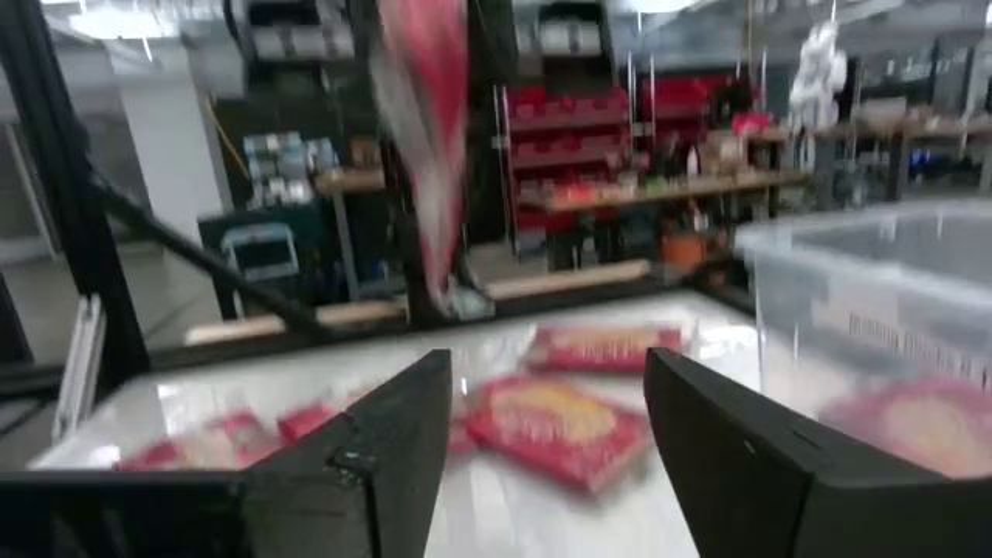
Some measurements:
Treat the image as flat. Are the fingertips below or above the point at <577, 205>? In the image, the fingertips are below the point at <577, 205>.
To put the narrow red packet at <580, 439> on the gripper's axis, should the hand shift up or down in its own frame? In the end effector's frame, the vertical direction toward the narrow red packet at <580, 439> is down.
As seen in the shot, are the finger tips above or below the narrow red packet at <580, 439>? In the shot, the finger tips are above the narrow red packet at <580, 439>.
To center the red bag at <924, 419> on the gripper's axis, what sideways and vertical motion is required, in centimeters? Aligning the claw with the red bag at <924, 419> in the end effector's frame takes 19.7 cm to the right and 9.2 cm down.
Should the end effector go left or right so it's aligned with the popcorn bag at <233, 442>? Going by the photo, left.
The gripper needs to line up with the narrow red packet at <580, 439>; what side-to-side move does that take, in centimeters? Estimate: 4.7 cm to the right.
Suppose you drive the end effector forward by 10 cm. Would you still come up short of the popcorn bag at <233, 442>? Yes
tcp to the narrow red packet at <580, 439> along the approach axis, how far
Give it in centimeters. The narrow red packet at <580, 439> is 19.6 cm ahead.
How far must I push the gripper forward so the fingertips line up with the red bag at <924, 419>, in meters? 0.107 m forward.
